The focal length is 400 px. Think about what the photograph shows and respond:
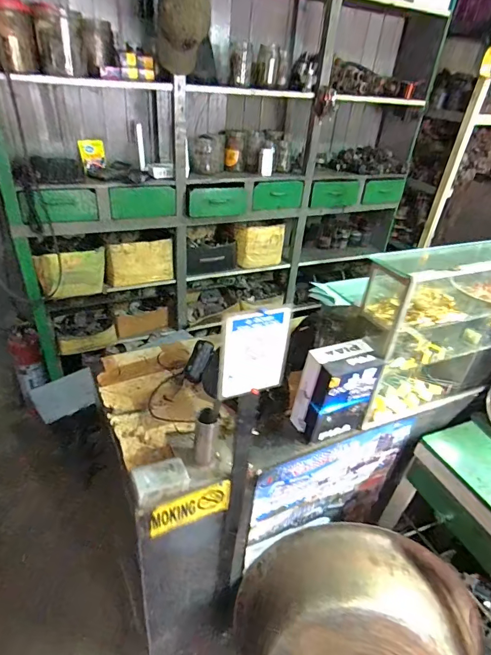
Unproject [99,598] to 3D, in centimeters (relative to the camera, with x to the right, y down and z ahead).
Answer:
(-52.1, 96.7, 136.2)

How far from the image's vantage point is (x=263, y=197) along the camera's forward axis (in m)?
1.93

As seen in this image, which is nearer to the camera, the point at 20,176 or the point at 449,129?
the point at 20,176

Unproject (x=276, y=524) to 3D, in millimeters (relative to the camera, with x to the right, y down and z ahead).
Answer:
(80, 521, 1033)

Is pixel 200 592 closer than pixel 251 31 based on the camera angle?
Yes

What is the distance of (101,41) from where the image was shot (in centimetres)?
145.9

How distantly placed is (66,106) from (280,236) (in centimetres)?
110.5

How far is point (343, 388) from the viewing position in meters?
0.83

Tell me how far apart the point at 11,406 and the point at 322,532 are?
1.78 m

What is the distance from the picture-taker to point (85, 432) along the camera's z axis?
67.97 inches

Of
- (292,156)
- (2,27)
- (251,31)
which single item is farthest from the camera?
(292,156)

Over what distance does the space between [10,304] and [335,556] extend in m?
1.66

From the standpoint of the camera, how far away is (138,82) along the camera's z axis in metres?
1.58

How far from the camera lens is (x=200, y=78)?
5.184 ft

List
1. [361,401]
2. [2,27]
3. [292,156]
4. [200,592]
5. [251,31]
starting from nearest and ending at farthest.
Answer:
[361,401] < [200,592] < [2,27] < [251,31] < [292,156]

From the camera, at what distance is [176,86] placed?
1.49 meters

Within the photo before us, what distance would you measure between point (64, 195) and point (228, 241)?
2.699 feet

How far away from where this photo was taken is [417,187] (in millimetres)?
2404

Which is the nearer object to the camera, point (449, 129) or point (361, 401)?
point (361, 401)

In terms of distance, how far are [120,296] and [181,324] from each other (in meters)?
0.34

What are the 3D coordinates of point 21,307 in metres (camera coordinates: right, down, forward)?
(-0.999, -0.083, 1.756)

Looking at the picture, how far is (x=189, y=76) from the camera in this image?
1.54 m

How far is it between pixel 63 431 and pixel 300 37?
2077mm
